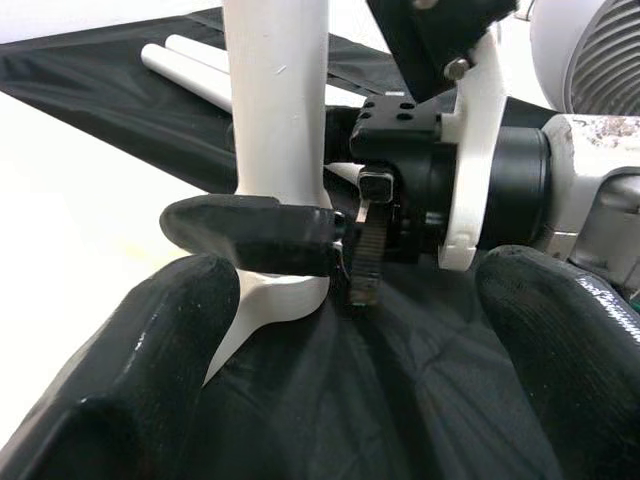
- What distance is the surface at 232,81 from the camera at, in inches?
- Roughly 6.3 inches from the viewpoint.
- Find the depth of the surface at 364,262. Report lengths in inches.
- Somewhere near 5.7 inches.
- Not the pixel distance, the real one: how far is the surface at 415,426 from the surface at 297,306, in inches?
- approx 3.0 inches
